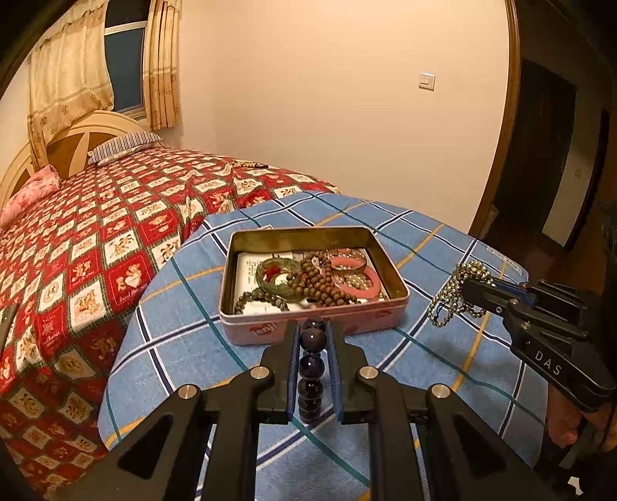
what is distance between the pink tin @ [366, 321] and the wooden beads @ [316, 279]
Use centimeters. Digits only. 7.0
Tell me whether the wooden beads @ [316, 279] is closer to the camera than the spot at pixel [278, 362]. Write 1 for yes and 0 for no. 0
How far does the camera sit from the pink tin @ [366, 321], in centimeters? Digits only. 24.1
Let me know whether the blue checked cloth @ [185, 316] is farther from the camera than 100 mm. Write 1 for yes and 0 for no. 1
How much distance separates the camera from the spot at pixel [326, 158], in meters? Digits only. 1.489
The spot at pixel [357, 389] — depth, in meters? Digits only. 0.071
